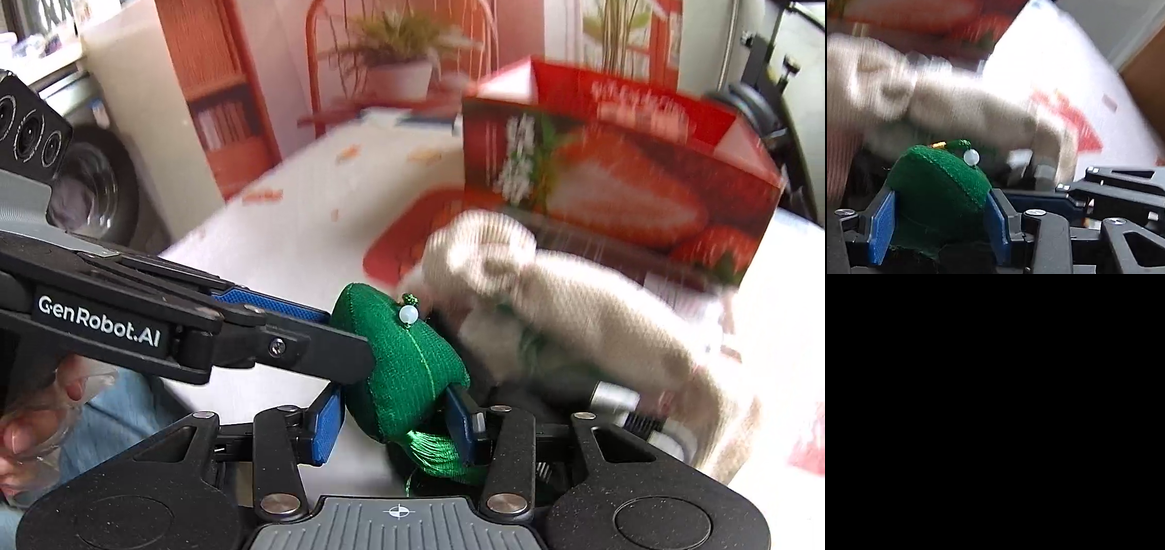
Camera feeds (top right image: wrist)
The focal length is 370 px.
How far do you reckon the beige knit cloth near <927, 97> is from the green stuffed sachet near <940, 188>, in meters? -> About 0.133 m.
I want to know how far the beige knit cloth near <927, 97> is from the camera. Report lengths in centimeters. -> About 27.1 cm.
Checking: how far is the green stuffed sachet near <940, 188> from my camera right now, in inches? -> About 6.0 in.
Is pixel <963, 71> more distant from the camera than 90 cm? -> No.
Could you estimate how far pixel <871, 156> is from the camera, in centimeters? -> About 23.2 cm.
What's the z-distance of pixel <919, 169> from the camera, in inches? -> About 6.0 in.
